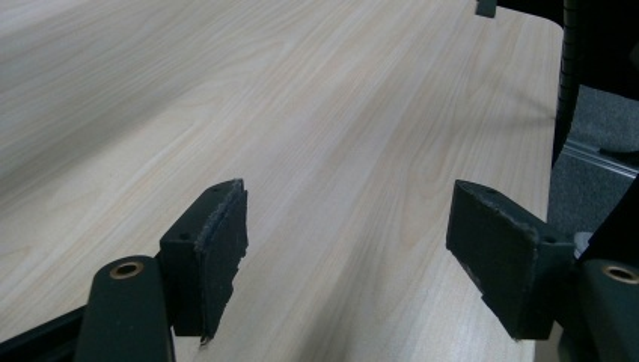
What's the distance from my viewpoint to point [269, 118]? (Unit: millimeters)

233 mm.

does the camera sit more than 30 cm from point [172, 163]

no

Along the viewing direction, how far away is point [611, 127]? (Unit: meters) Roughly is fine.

The depth is 1.21 m.

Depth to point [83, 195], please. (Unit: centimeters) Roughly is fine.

Close to 18 cm.

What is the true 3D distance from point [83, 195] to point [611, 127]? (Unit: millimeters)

Best guess: 1612 mm.

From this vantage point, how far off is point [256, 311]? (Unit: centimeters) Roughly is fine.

Looks like 15 cm.

